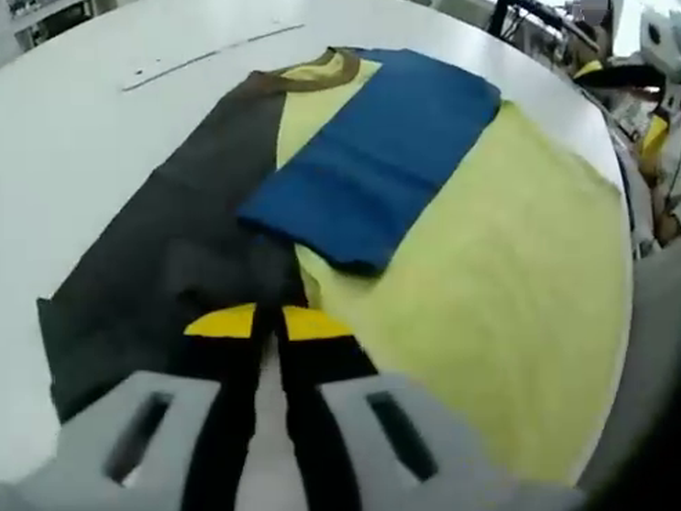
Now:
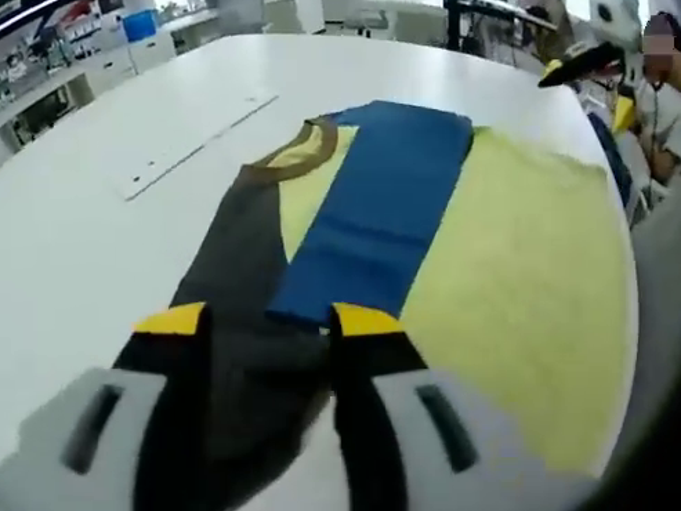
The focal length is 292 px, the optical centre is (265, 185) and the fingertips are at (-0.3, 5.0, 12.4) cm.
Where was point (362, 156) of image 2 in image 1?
[380, 91]
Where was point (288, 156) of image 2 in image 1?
[303, 72]
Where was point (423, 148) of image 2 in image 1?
[446, 101]
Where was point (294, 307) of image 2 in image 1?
[271, 217]
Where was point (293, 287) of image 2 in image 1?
[274, 198]
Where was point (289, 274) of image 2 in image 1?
[273, 182]
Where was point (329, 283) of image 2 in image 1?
[318, 201]
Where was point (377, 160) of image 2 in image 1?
[396, 99]
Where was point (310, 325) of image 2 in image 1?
[284, 238]
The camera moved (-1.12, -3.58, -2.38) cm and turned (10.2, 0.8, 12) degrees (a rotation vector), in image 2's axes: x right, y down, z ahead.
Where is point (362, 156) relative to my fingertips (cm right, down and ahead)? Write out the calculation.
Match in image 1: (380, 91)
Lens distortion: too large to triangulate
Depth ≈ 30.0 cm
Right of the camera ≈ 10.4 cm
Down from the camera ≈ -3.1 cm
From the fingertips = (right, down, depth) - fingertips = (10.4, -3.1, 30.0) - (-0.3, 5.0, 12.4) = (10.7, -8.1, 17.6) cm
If I closed now, would that point be between the fingertips? no
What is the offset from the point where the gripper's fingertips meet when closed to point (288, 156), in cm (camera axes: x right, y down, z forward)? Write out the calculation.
Match in image 1: (303, 72)
Lens distortion: too large to triangulate
Depth ≈ 32.1 cm
Right of the camera = (x - centre x) × depth / focal length = (288 - 265) × 32.1 / 292 = 2.5 cm
Down from the camera = (y - centre y) × depth / focal length = (156 - 185) × 32.1 / 292 = -3.2 cm
From the fingertips = (right, down, depth) - fingertips = (2.5, -3.2, 32.1) - (-0.3, 5.0, 12.4) = (2.8, -8.2, 19.7) cm
If I closed now, would that point be between the fingertips? no
